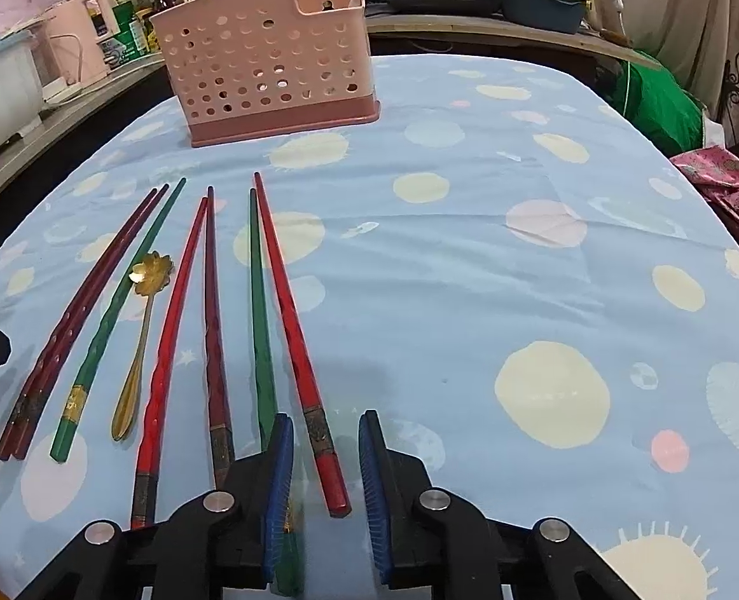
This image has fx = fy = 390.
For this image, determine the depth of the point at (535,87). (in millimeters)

394 millimeters

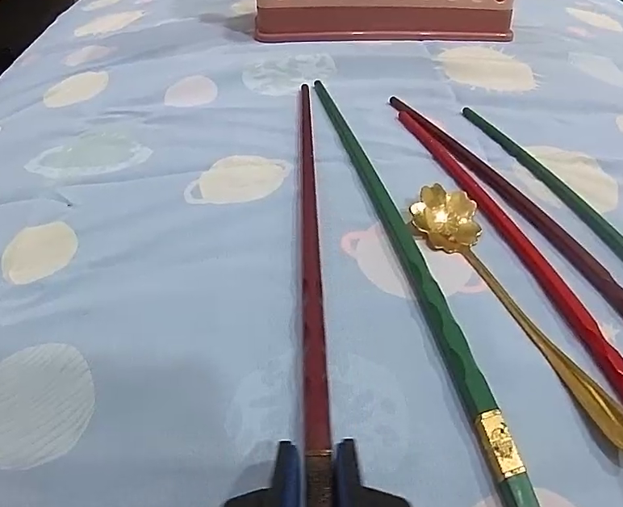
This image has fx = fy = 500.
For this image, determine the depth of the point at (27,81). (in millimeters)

310 millimeters

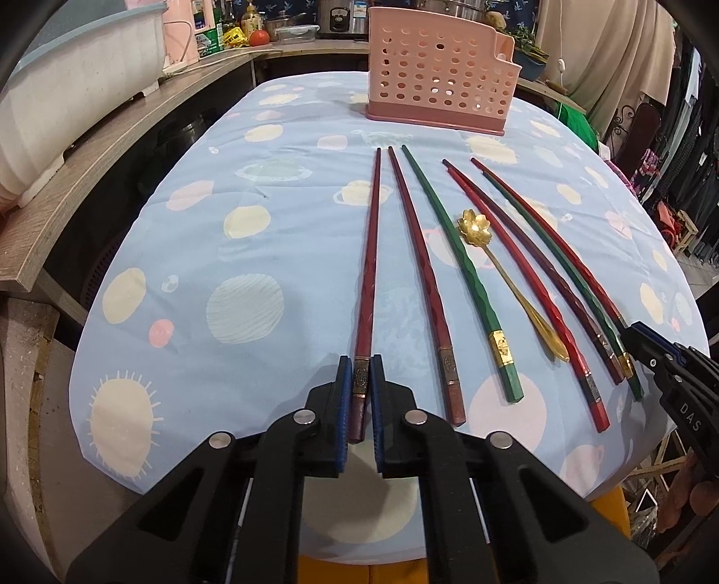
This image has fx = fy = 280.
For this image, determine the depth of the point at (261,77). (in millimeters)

627 millimeters

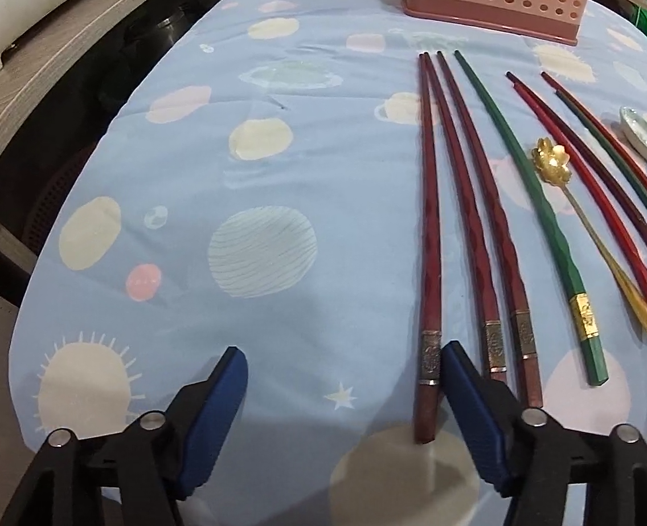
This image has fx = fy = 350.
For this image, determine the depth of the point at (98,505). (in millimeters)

57 millimeters

